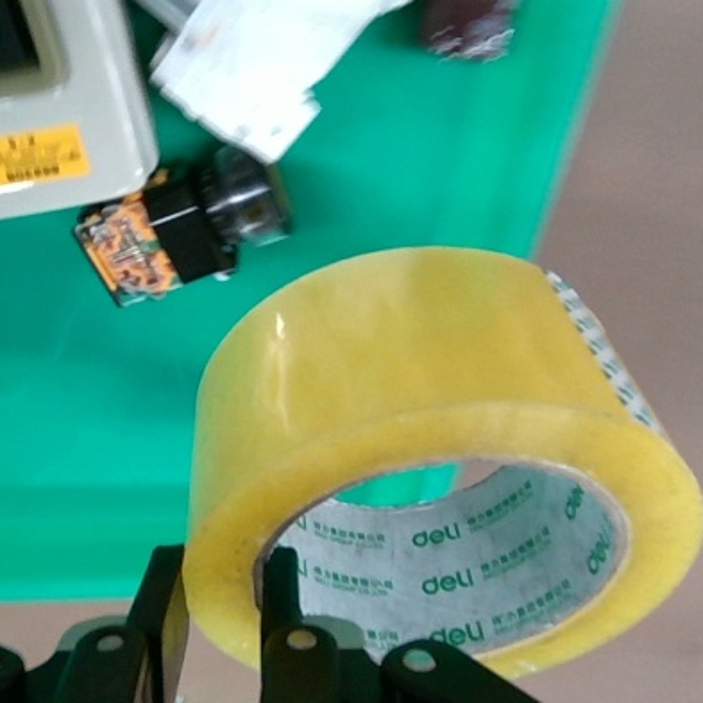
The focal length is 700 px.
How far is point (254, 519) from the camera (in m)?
0.127
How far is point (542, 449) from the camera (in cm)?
11.8
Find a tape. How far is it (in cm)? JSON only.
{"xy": [392, 362], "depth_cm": 12.0}
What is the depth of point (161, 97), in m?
0.216
